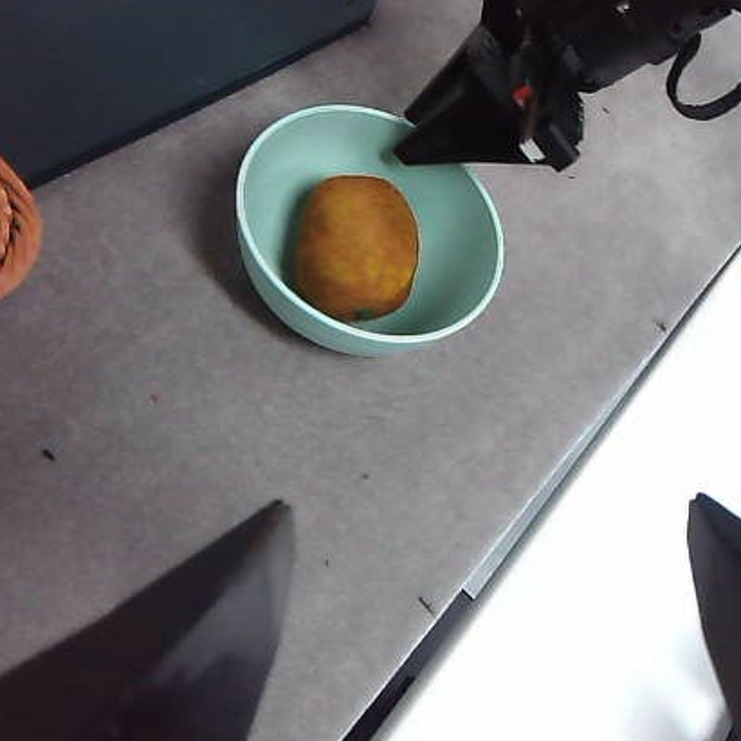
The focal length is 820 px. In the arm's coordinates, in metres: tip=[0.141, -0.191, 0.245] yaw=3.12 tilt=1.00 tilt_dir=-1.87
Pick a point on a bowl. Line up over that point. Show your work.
Bowl: pixel (318, 143)
Spot straight below the gripper: (254, 723)
Error right in the image ≈ -0.016 m (measured parallel to the ground, though from here the point appears right of the landing spot)
Error up in the image ≈ 0.236 m
Image right, in the arm's axes = (cos(yaw), sin(yaw)) = (cos(3.12), sin(3.12)) = (-1.000, 0.022)
Image up, in the arm's axes = (-sin(yaw), cos(yaw)) = (-0.022, -1.000)
Move = error right × image right + error up × image up = -0.016 × (-1.000, 0.022) + 0.236 × (-0.022, -1.000) = (0.011, -0.236) m
Goal = tip + move = (0.141, -0.191) + (0.011, -0.236) = (0.152, -0.427) m
Length of the move = √(0.011² + (-0.236)²) = 0.236 m
Lined up already (within 0.02 m)? 0.236 ≥ 0.02, so no
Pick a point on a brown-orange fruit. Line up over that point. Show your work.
Brown-orange fruit: pixel (357, 251)
Spot straight below the gripper: (254, 723)
Error right in the image ≈ 0.007 m
Error up in the image ≈ 0.179 m
Image right, in the arm's axes = (cos(yaw), sin(yaw)) = (cos(3.12), sin(3.12)) = (-1.000, 0.022)
Image up, in the arm's axes = (-sin(yaw), cos(yaw)) = (-0.022, -1.000)
Move = error right × image right + error up × image up = 0.007 × (-1.000, 0.022) + 0.179 × (-0.022, -1.000) = (-0.011, -0.179) m
Goal = tip + move = (0.141, -0.191) + (-0.011, -0.179) = (0.130, -0.370) m
Length of the move = √((-0.011)² + (-0.179)²) = 0.179 m
Lined up already (within 0.02 m)? 0.179 ≥ 0.02, so no
